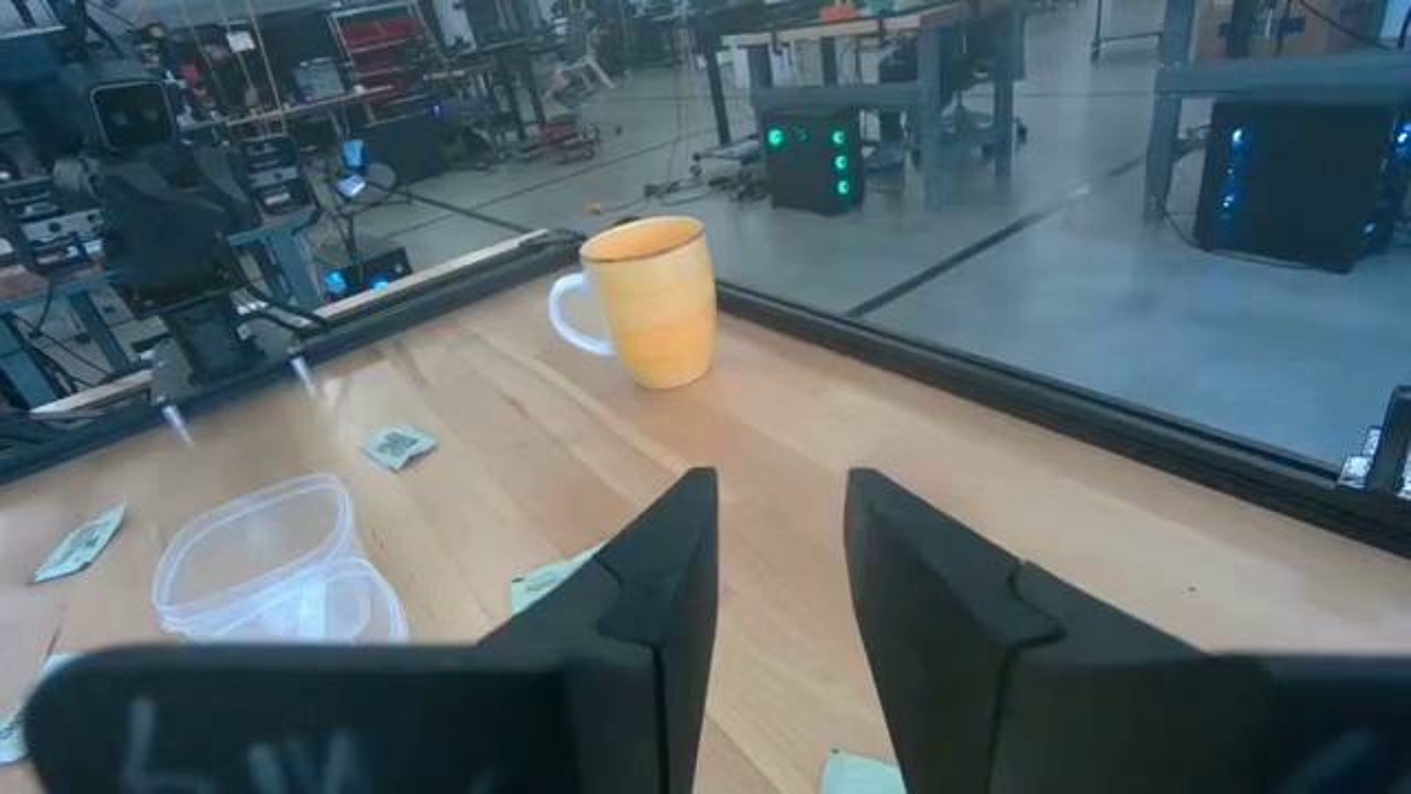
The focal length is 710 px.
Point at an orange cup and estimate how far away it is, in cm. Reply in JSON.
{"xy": [649, 276], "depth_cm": 46.5}
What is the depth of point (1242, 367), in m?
2.128
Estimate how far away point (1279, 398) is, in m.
1.978
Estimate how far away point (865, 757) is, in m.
0.247
